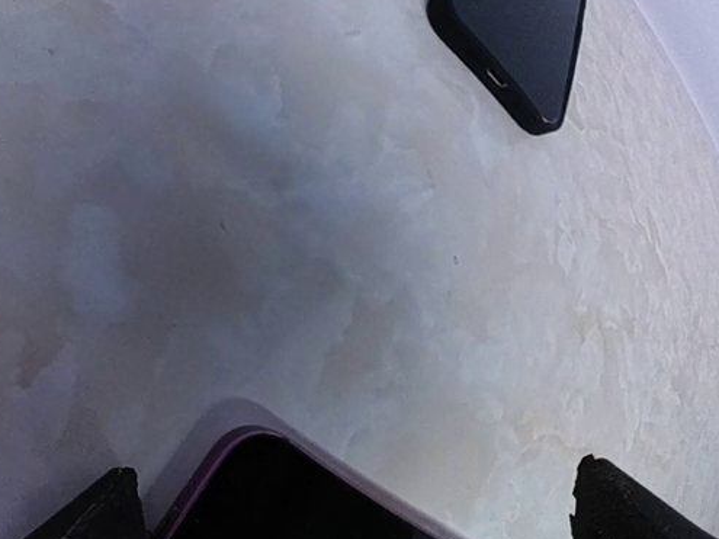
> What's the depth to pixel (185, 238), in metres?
0.113 m.
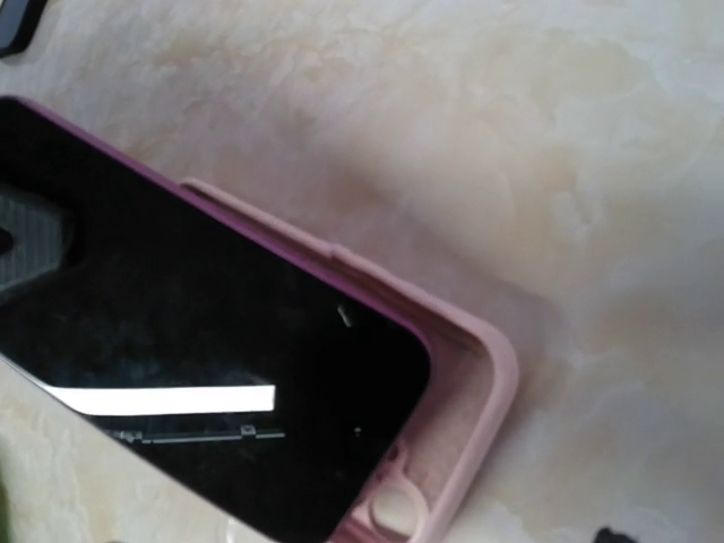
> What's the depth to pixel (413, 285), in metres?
0.166 m.
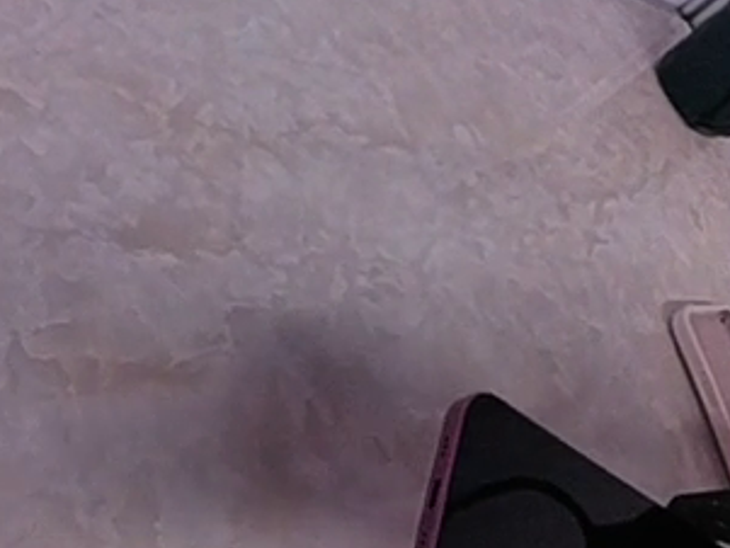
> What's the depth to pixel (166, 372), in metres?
0.286 m.
